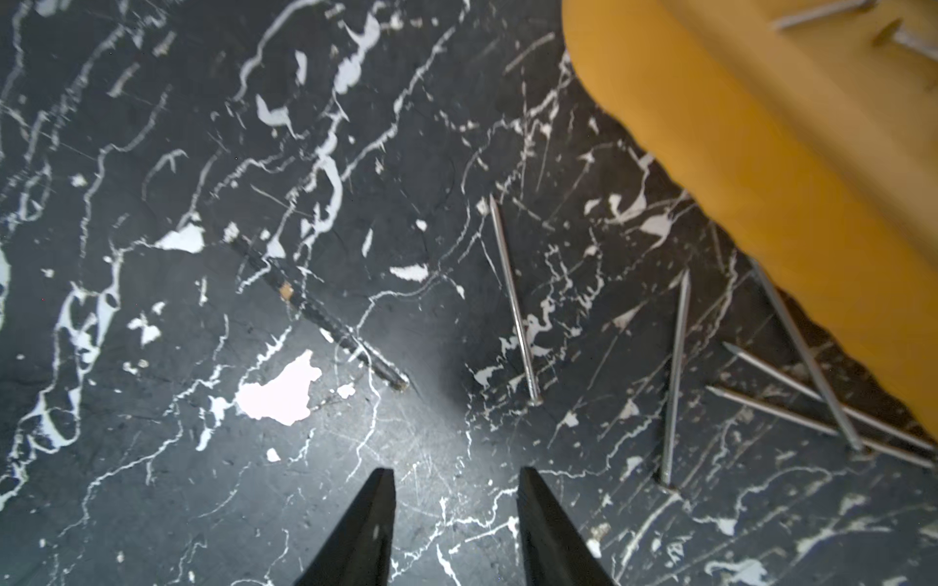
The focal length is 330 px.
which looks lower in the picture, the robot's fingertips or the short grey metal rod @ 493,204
the robot's fingertips
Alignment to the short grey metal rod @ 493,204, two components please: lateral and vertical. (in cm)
right by 1.3 cm / up by 6.1 cm
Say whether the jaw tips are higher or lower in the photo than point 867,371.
lower
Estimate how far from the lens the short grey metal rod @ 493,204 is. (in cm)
12.5 cm
